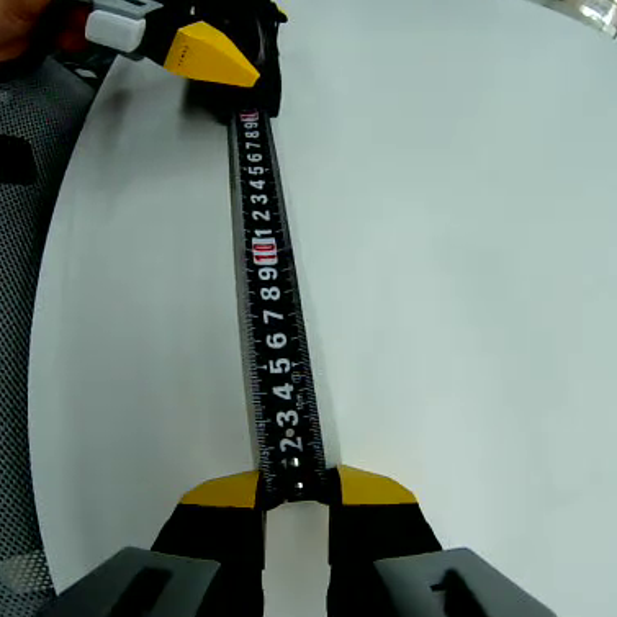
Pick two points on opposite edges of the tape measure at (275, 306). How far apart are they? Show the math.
Actual size ≈ 2.2 cm
Opposite edges: (241, 311), (299, 304)
Size in pixels = √((299 - 241)² + (311 - 304)²) = 58 px
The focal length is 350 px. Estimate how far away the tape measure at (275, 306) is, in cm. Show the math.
Distance from the camera = focal length × actual size / size in pixels = 350 × 2.2 / 58 = 13.3 cm
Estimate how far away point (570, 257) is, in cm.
15.2
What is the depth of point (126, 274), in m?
0.164
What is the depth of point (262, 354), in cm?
12.4
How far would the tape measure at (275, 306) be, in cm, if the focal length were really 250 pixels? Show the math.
Distance from the camera = focal length × actual size / size in pixels = 250 × 2.2 / 58 = 9.5 cm
